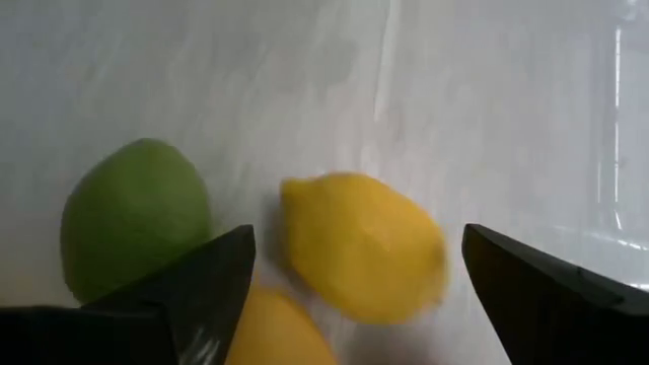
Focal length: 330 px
Query: Find the offset of the yellow lemon at pixel [360, 248] from the fingertip point, expressed in the gripper frame.
Result: 0.1 cm to the right, then 0.4 cm down, then 0.0 cm back.
